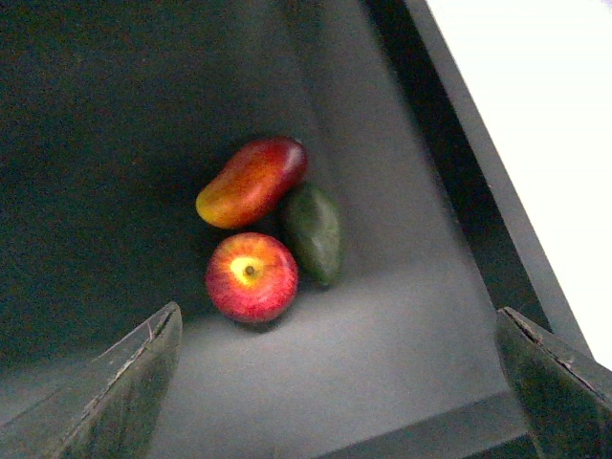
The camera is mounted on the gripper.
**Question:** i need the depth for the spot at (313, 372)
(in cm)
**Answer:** 32.0cm

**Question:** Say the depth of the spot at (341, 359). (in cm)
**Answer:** 32.7cm

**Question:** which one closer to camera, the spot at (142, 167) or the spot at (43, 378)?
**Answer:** The spot at (43, 378)

